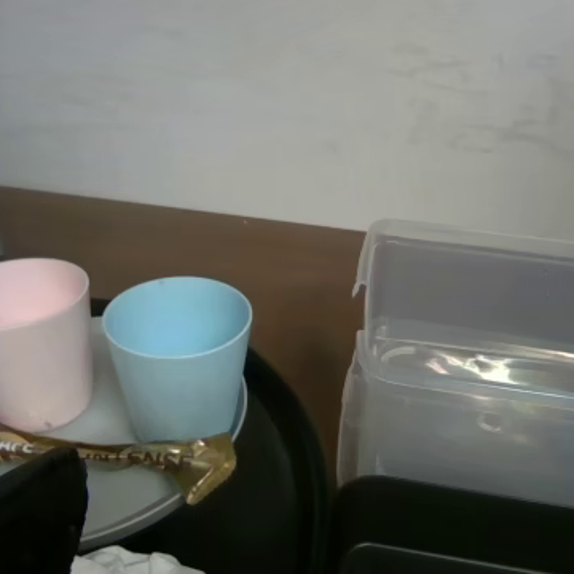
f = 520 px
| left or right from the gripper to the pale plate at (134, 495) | Left |
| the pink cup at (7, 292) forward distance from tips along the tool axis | 20 centimetres |
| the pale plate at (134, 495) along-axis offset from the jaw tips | 13 centimetres |
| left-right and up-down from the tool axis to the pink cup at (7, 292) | Left 19 centimetres, then down 6 centimetres |
